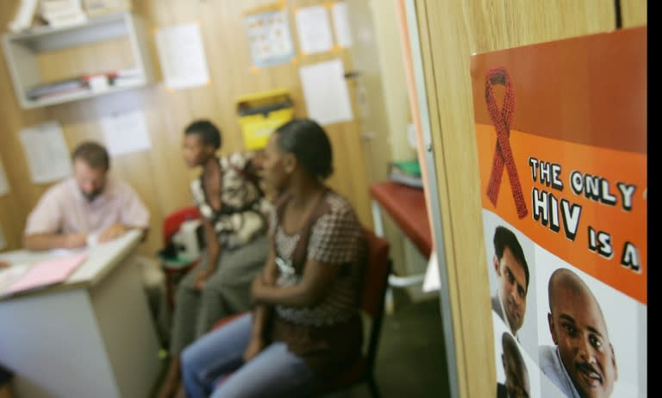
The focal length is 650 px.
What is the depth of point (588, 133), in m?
0.898
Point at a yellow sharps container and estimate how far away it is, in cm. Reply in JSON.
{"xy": [263, 115], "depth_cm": 307.6}
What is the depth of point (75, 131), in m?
3.209
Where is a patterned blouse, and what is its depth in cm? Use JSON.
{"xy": [323, 249], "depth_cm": 183.7}
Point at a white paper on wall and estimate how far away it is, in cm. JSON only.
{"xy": [182, 56], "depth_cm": 315.8}
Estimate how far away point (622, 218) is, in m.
0.881
